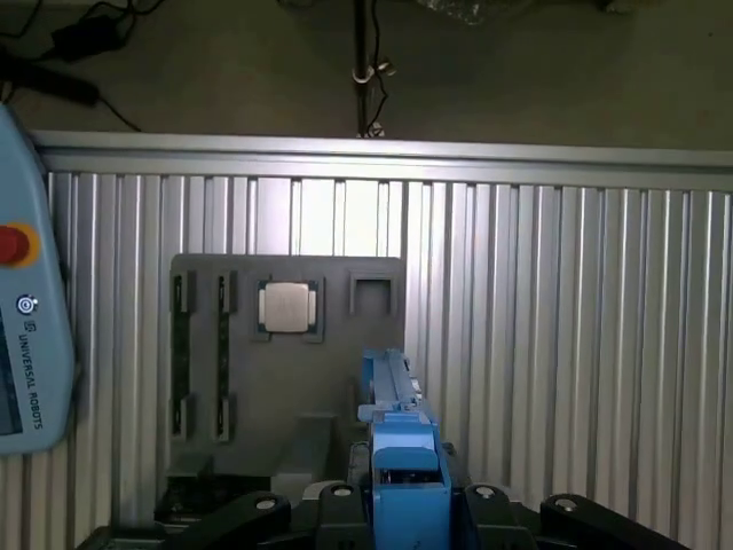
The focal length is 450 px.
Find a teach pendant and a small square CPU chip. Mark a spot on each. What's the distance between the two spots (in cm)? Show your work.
Teach pendant: pixel (24, 331), depth ≈ 36.6 cm
Small square CPU chip: pixel (286, 308), depth ≈ 38.6 cm
Offset in the image plane ≈ 21.4 cm
Depth offset = 38.6 - 36.6 = 2.0 cm
Distance = √(offset in the image plane² + depth offset²) = √(21.4² + 2.0²) = 21.5 cm
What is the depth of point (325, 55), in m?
1.249
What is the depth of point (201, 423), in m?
0.396
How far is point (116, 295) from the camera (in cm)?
40.3
